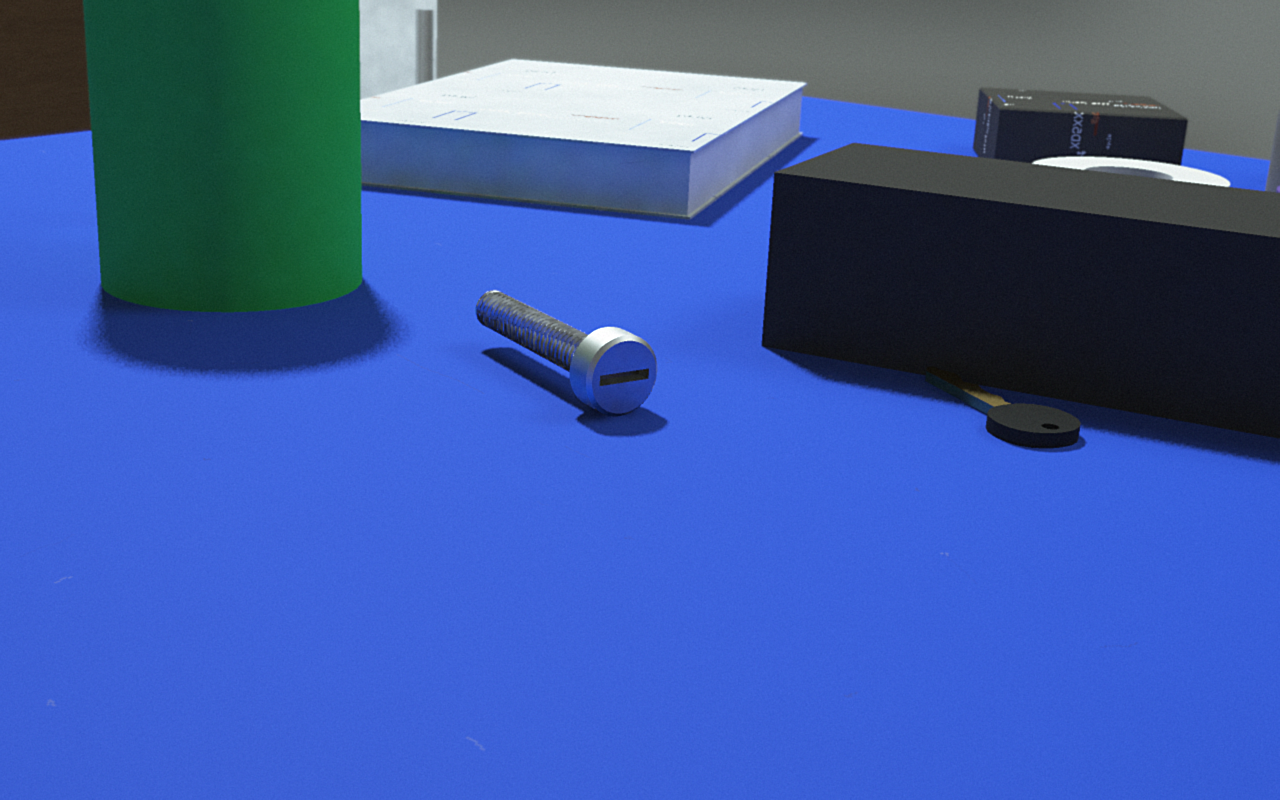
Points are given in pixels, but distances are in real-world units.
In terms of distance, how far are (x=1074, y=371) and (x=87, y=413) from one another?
22.8cm

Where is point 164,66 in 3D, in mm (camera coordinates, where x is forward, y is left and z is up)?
(403, 121, 85)

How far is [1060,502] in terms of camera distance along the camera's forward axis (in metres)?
0.319

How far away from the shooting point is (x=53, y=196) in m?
0.553

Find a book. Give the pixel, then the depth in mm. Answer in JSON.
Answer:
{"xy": [578, 136], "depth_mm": 575}

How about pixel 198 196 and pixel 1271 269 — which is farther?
pixel 198 196

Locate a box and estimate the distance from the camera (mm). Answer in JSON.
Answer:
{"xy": [1076, 126], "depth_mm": 671}

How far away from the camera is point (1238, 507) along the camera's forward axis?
0.321 m

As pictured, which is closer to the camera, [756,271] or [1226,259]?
[1226,259]

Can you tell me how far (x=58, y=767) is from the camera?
21.0 centimetres

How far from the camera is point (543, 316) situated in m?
0.381

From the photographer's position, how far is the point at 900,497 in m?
0.317

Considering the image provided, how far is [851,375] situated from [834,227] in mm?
38

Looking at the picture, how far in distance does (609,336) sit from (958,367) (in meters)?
0.096

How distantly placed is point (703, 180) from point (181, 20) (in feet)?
0.762

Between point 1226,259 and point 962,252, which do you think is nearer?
point 1226,259

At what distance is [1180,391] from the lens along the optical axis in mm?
370

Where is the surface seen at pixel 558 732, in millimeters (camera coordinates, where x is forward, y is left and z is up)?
(225, 12, -47)

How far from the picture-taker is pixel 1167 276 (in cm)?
36.5
